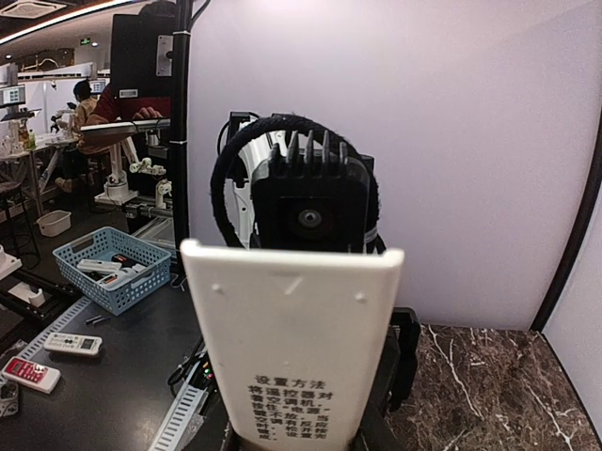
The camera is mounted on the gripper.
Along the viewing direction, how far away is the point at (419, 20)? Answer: 0.523 m
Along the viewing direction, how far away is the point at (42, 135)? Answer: 2.677 m
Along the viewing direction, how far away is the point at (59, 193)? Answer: 3.106 m
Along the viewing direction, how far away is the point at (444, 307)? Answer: 0.749 m
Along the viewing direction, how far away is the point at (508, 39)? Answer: 0.497 m
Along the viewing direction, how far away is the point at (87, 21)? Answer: 3.240 m
